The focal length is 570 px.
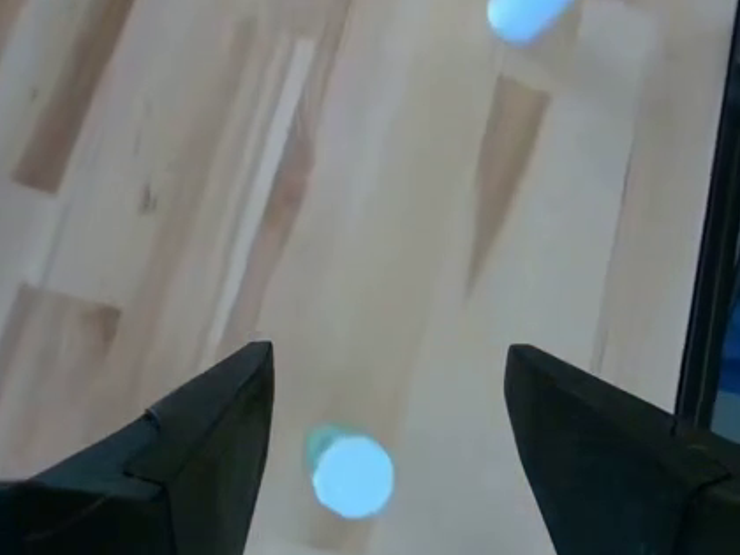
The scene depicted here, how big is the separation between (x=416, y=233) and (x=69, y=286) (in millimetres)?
158

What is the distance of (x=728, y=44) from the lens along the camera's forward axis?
33.6cm

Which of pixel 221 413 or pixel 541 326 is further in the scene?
pixel 541 326

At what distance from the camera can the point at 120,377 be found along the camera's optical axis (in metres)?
0.239

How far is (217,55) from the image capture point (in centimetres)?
26.7

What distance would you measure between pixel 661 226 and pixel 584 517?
26.9 centimetres

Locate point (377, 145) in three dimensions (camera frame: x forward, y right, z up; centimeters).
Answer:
(28.0, 0.4, 6.5)

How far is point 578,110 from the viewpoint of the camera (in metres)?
0.308

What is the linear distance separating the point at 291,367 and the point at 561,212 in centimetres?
15.8

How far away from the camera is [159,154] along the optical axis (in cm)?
25.5

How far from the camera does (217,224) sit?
25.7 centimetres

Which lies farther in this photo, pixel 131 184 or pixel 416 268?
pixel 416 268

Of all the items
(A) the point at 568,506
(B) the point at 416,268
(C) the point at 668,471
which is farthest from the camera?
(B) the point at 416,268

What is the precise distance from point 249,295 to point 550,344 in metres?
0.150

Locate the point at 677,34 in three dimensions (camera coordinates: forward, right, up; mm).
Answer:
(330, 176, 139)

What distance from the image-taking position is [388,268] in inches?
10.74

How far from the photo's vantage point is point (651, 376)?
0.298 meters

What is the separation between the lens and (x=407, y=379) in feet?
0.880

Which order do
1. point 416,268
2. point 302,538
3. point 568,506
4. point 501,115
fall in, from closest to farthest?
point 568,506 → point 302,538 → point 416,268 → point 501,115

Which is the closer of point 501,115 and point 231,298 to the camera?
point 231,298

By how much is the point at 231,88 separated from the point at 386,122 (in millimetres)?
76

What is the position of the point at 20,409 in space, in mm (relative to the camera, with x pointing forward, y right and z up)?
(229, -144, -55)

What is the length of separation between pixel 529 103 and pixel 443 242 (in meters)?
0.091
